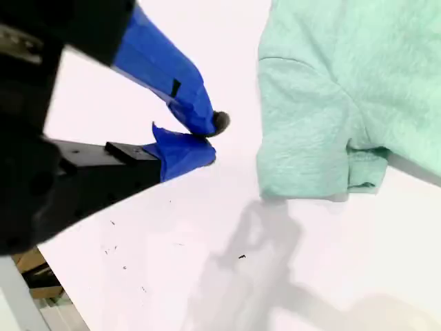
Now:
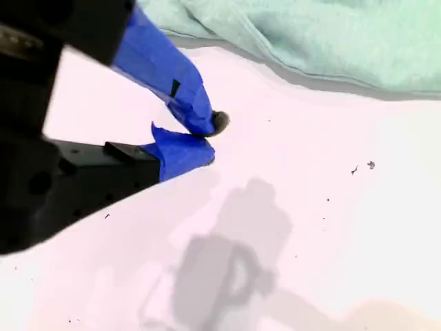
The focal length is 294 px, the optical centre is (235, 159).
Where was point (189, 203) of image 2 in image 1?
[421, 283]
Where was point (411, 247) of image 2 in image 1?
out of view
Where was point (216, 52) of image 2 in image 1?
out of view
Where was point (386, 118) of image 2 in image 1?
out of view
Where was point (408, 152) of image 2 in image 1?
out of view
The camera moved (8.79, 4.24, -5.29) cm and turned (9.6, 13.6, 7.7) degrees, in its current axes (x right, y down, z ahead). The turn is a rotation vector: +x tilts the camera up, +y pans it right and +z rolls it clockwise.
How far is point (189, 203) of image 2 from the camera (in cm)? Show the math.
Match in image 1: (421, 283)
Lens distortion: too large to triangulate
Depth ≈ 19.2 cm
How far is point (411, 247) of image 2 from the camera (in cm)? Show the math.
Match in image 1: out of view, so can't triangulate
Depth ≈ 13.7 cm
